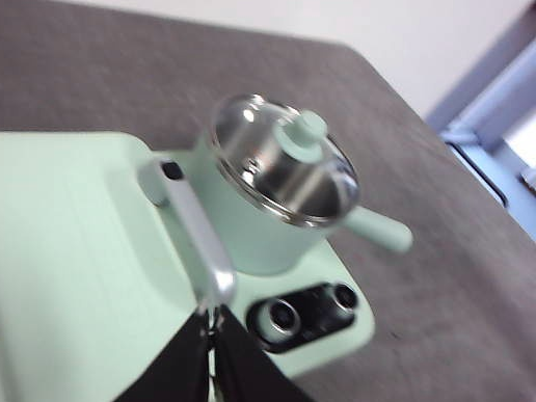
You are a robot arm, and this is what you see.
If the gripper moves 400 mm in the direction it points, is it still short of the lid, or not? (Y/N)

N.

The lid, relative to the gripper: left side or right side?

Right.

